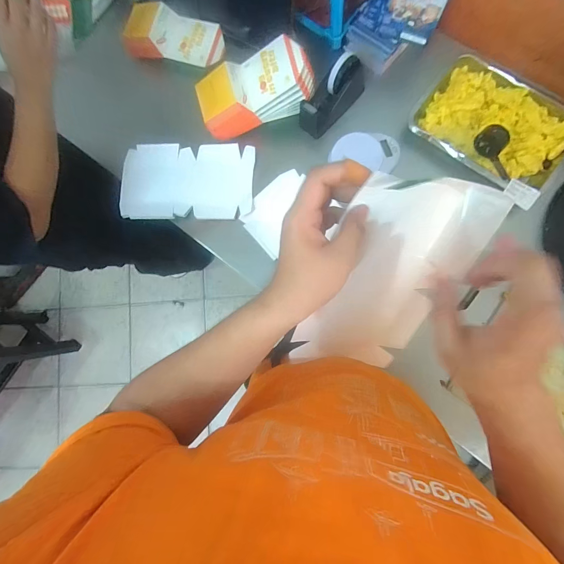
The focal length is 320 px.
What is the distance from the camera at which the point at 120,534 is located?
16.9 centimetres

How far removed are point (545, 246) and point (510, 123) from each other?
0.257 meters

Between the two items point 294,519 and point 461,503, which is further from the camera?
point 461,503

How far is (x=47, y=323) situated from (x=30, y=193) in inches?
57.66

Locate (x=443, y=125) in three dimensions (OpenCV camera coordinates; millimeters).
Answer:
(337, -328, 660)

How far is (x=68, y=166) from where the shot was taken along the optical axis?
78.2 cm

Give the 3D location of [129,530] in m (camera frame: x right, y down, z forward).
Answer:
(-0.083, 0.135, 0.171)

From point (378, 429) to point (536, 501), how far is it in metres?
0.138

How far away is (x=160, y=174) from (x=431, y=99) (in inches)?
24.56

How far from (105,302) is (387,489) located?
5.731 ft

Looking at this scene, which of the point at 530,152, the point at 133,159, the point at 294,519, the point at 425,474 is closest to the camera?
the point at 294,519

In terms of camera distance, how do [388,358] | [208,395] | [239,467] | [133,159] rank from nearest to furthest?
[239,467]
[208,395]
[388,358]
[133,159]

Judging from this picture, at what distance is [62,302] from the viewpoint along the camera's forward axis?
5.572 ft

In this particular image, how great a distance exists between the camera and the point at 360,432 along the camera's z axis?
309 mm

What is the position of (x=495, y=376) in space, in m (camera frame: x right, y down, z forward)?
(0.168, 0.074, 0.248)

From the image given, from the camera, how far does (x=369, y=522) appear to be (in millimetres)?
205

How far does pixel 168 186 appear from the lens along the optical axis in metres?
0.748

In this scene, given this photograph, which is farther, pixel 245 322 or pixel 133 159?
pixel 133 159

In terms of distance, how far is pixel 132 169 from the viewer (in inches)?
29.59

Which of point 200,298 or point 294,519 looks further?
point 200,298

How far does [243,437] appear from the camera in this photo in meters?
0.262

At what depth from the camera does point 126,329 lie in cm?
164.3

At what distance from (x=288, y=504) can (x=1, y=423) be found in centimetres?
219.2
